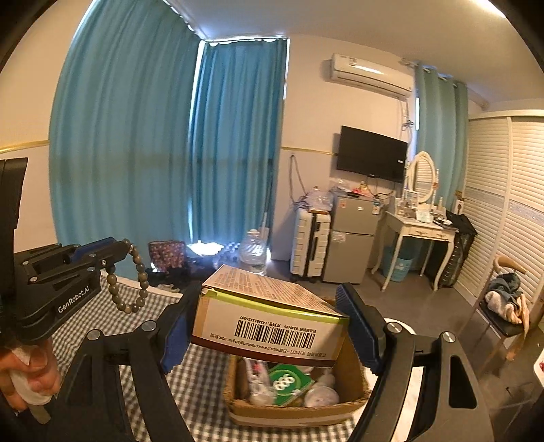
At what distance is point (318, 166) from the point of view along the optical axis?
193.9 centimetres

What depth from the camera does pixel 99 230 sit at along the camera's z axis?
0.953 metres

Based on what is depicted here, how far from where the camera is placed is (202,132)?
1961mm

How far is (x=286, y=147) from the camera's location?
6.317ft

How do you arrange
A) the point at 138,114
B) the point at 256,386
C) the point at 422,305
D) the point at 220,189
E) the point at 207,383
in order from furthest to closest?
the point at 220,189 → the point at 422,305 → the point at 138,114 → the point at 207,383 → the point at 256,386

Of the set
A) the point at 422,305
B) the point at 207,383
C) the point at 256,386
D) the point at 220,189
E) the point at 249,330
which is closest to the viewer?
the point at 249,330

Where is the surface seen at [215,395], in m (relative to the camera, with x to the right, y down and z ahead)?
(-0.120, 0.355, 0.328)

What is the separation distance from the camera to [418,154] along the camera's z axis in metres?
1.660

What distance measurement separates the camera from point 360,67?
142.1cm

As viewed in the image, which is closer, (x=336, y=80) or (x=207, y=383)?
(x=207, y=383)

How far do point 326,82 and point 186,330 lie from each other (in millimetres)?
2267

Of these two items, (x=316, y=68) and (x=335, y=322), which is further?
(x=316, y=68)

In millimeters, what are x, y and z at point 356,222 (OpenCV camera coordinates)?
(700, -50, 1659)

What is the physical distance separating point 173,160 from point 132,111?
73.9 cm

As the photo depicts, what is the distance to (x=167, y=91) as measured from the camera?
4.447 feet

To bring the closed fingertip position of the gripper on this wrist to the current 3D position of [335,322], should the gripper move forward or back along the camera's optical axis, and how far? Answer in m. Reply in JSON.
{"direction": "back", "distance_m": 0.043}

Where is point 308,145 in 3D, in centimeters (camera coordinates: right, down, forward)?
(34.5, -80.1, 189.3)

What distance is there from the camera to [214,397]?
32.4cm

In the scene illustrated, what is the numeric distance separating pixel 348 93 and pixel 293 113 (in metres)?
0.611

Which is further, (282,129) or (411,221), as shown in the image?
(282,129)

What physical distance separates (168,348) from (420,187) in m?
2.355

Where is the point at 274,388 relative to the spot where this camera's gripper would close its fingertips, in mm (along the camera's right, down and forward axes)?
(3, 252, 168)

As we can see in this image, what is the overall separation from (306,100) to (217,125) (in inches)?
37.40

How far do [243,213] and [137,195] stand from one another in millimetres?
1121

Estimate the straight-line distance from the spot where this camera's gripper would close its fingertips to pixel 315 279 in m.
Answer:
1.836

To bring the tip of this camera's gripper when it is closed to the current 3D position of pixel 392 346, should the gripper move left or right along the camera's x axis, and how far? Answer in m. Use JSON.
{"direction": "right", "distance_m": 0.043}

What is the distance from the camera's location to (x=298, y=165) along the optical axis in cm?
195.9
